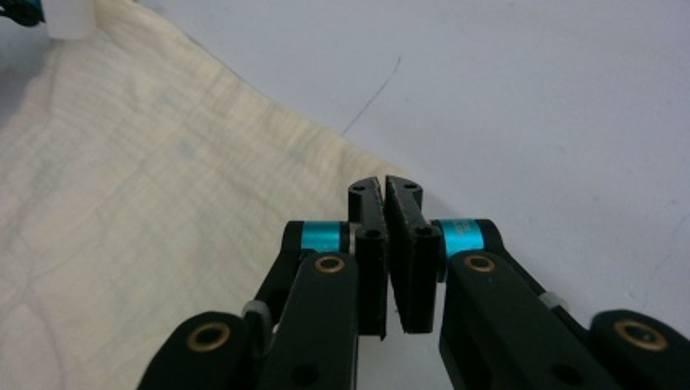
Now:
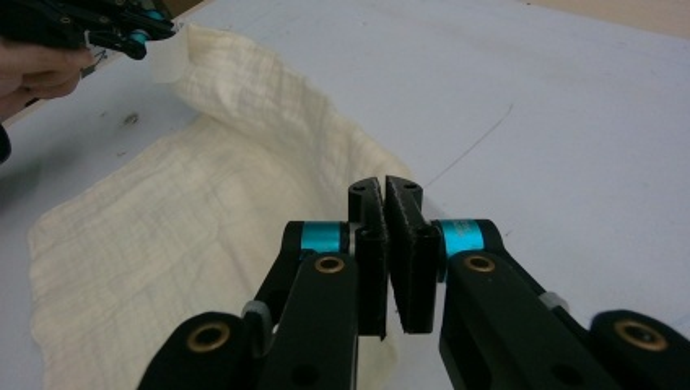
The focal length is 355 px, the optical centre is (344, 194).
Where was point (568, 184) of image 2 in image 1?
[469, 159]
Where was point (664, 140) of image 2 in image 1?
[578, 86]
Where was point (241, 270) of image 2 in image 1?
[59, 338]
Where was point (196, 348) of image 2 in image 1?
on the gripper
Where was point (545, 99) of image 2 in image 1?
[439, 46]
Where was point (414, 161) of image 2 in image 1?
[280, 150]
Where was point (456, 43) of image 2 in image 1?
out of view
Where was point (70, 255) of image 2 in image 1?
out of view
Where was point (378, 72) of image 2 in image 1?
[238, 31]
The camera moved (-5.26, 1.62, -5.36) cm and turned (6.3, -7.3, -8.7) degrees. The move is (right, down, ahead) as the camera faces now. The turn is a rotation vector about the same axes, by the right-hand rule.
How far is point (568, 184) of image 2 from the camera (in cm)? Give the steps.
In image 1: (469, 159)
Lens distortion: small
Corrected for the turn = (469, 159) rotated by (-6.3, 7.3, 8.7) degrees = (523, 221)
Parallax in x = 523 - 568 = -45 px
Pixels from centre = 523 - 344 = 179 px
Depth = (focal length * move right - pixels from centre * move ahead) / parallax = (355 * (-5.26) - 179 * (-5.36)) / (-45) = (-1867.3 - (-959.44)) / (-45) = -907.86 / (-45) = 20.2 cm
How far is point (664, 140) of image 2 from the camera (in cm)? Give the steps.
In image 1: (578, 86)
Lens distortion: small
Corrected for the turn = (578, 86) rotated by (-6.3, 7.3, 8.7) degrees = (655, 161)
Parallax in y = 161 - 140 = 21 px
Pixels from centre = 161 - 194 = -33 px
Depth = (focal length * move down - pixels from centre * move ahead) / parallax = (355 * 1.62 - (-33) * (-5.36)) / 21 = (575.1 - 176.88) / 21 = 398.22 / 21 = 19.0 cm
